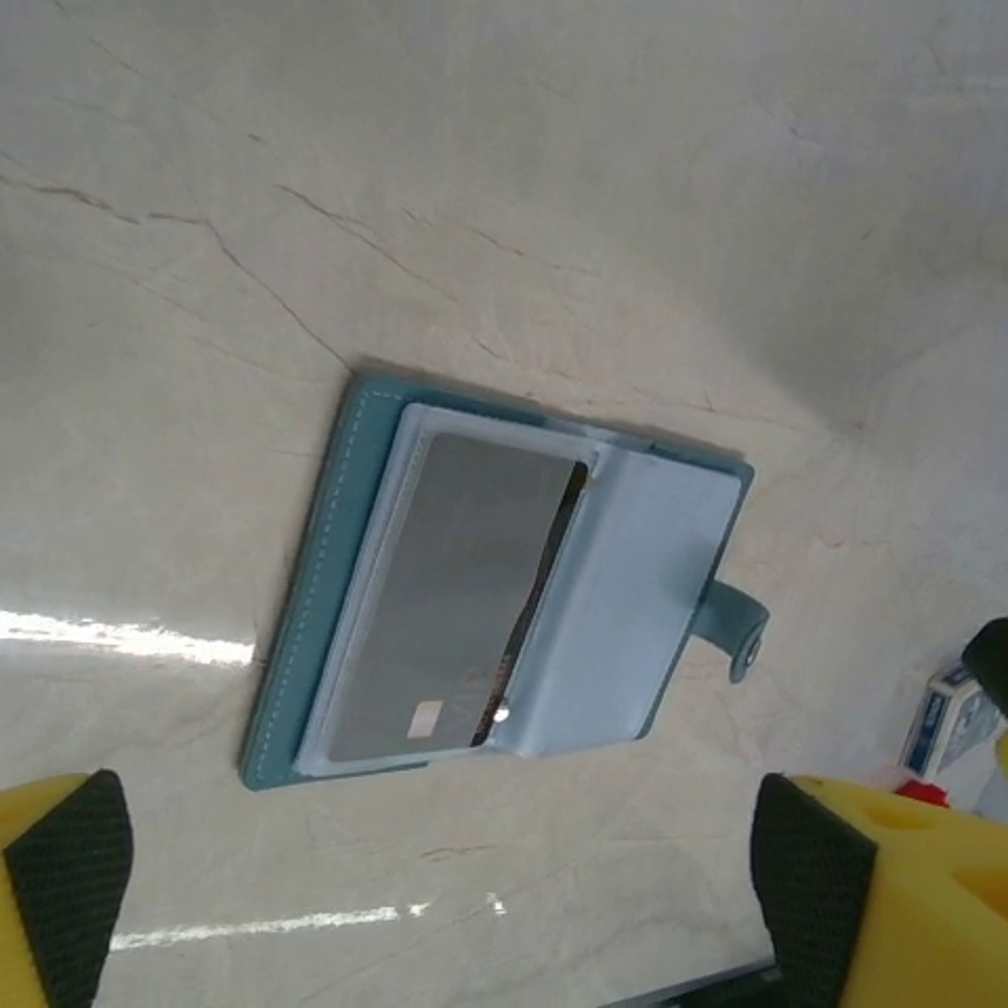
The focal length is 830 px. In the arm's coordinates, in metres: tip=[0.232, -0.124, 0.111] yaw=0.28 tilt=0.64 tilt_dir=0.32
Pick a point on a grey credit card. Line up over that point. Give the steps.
Grey credit card: at (465, 597)
Going straight down, the gripper lands at: (147, 524)
Gap right in the image ~ 0.072 m
Gap up in the image ~ -0.037 m
Image right, in the arm's axes = (cos(yaw), sin(yaw)) = (cos(0.28), sin(0.28)) = (0.961, 0.276)
Image up, in the arm's axes = (-sin(yaw), cos(yaw)) = (-0.276, 0.961)
Move = gap right * image right + gap up * image up = 0.072 * (0.961, 0.276) + (-0.037) * (-0.276, 0.961) = (0.079, -0.016) m
New position = tip + move = (0.232, -0.124) + (0.079, -0.016) = (0.311, -0.140) m
Length of the move = sqrt(0.079**2 + (-0.016)**2) = 0.081 m
Lined up before moving (within 0.02 m)? 0.081 >= 0.02, so no
